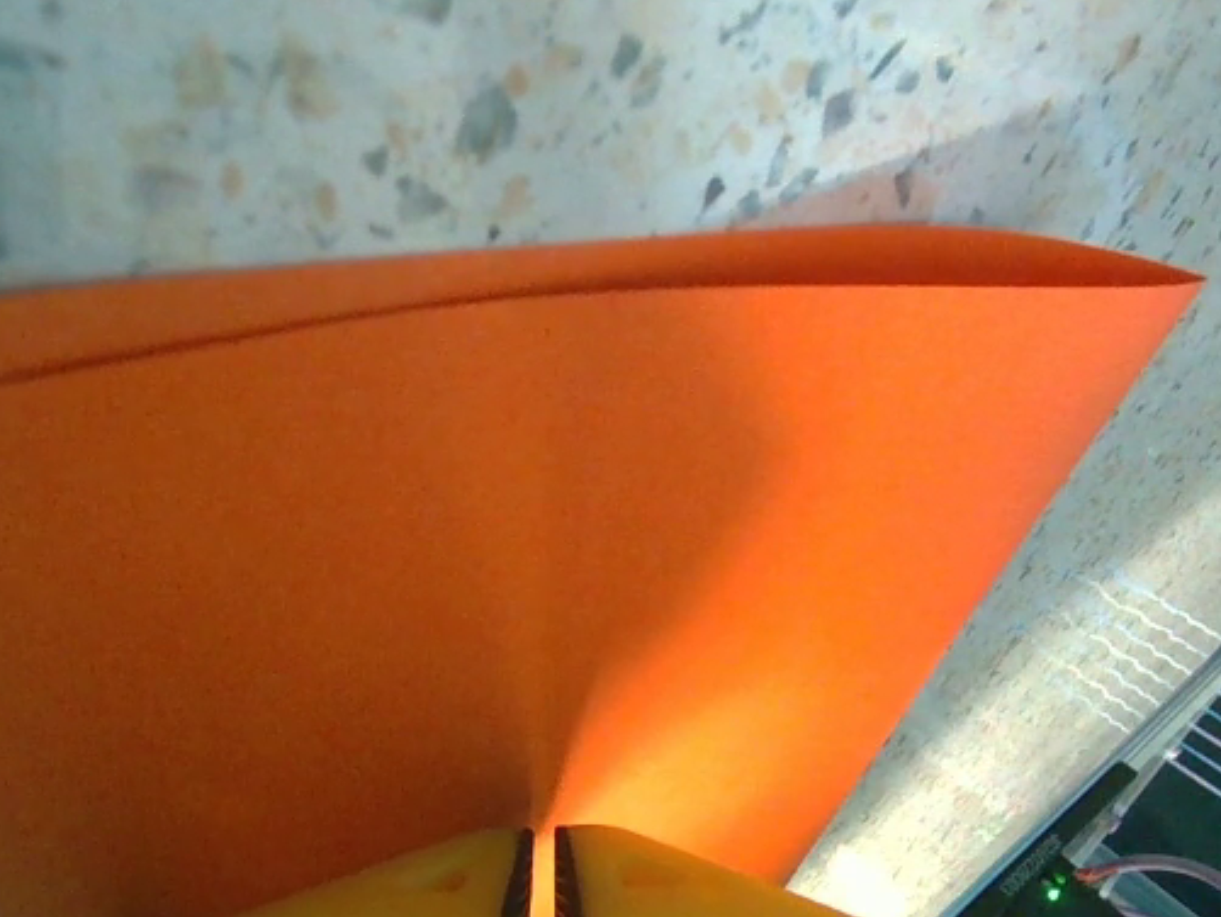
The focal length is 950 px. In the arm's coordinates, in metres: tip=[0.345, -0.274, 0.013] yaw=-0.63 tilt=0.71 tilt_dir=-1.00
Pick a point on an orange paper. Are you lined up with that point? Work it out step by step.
Orange paper: at (609, 533)
Spot straight below the gripper: (529, 859)
Error right in the image ~ 0.006 m
Error up in the image ~ 0.041 m
Image right, in the arm's axes = (cos(yaw), sin(yaw)) = (cos(-0.63), sin(-0.63)) = (0.808, -0.589)
Image up, in the arm's axes = (-sin(yaw), cos(yaw)) = (0.589, 0.808)
Move = error right * image right + error up * image up = 0.006 * (0.808, -0.589) + 0.041 * (0.589, 0.808) = (0.029, 0.030) m
New position = tip + move = (0.345, -0.274) + (0.029, 0.030) = (0.374, -0.244) m
Length of the move = sqrt(0.029**2 + 0.030**2) = 0.042 m
Lined up (within 0.02 m)? 0.042 >= 0.02, so no
